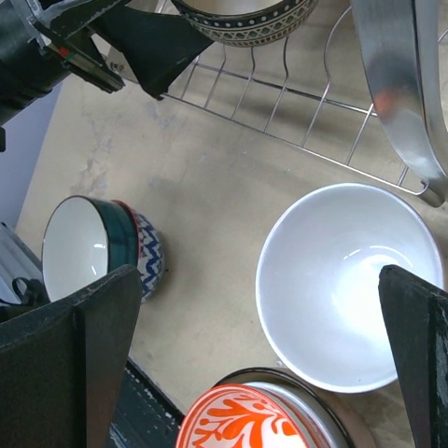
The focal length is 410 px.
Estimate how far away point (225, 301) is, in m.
0.36
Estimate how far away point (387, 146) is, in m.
0.29
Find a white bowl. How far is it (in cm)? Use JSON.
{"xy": [351, 231], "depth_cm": 26.1}
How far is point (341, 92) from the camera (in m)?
0.32
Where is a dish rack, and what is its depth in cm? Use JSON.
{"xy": [235, 84], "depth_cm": 39.7}
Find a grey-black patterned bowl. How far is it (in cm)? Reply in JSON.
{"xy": [244, 22], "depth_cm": 24.5}
